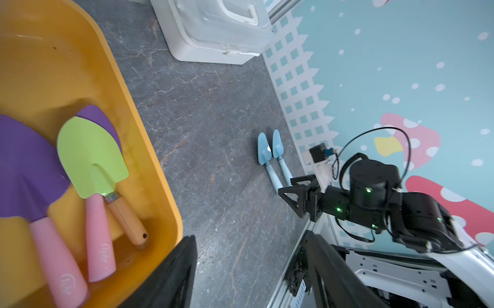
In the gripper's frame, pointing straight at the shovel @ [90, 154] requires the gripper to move down.
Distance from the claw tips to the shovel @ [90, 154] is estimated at 26.6 centimeters.
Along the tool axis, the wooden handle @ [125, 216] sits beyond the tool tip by 11.6 centimeters.
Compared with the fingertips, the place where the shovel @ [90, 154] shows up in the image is higher.
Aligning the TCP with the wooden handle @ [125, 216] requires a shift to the left.
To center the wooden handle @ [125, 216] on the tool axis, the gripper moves 17.5 centimeters to the left and 10.2 centimeters down.
